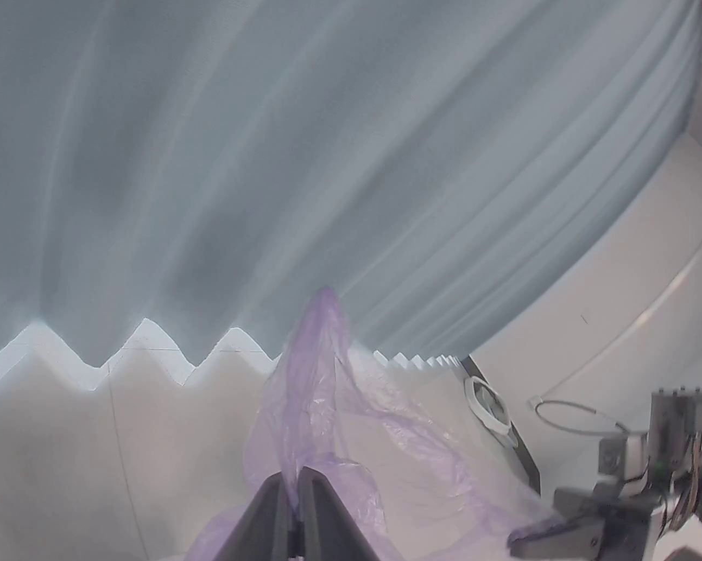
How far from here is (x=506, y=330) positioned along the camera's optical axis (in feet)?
6.32

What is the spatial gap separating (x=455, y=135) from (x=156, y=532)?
30.22 inches

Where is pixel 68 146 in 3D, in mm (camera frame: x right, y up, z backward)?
(-297, 169, -202)

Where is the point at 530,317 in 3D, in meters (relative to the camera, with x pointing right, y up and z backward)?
(1.272, -0.215, -1.857)

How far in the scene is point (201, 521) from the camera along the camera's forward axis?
291 millimetres

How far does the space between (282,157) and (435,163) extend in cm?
26.3

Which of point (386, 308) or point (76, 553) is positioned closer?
point (76, 553)

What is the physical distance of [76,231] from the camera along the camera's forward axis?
243 mm

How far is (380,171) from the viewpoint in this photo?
1.595 ft

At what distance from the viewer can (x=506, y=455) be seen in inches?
58.69

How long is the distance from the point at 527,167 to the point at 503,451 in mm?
1691

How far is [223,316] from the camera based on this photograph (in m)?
0.43

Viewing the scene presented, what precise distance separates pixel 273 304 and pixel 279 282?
0.06 meters

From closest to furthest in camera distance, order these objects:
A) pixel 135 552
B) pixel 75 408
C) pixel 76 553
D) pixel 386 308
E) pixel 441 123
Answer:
pixel 76 553 < pixel 135 552 < pixel 75 408 < pixel 441 123 < pixel 386 308

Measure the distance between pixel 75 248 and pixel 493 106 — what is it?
661mm

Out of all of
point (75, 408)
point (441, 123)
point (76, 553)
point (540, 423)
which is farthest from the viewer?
point (540, 423)

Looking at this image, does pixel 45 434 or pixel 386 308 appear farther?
pixel 386 308

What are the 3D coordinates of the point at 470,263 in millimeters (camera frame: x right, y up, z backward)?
(342, 53, -806)

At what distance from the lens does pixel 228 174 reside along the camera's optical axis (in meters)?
0.36

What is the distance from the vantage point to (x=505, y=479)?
1.24 m

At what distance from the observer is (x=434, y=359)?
1664 millimetres

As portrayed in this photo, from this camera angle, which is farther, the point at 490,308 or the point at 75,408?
the point at 490,308

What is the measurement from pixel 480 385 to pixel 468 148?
1.79m
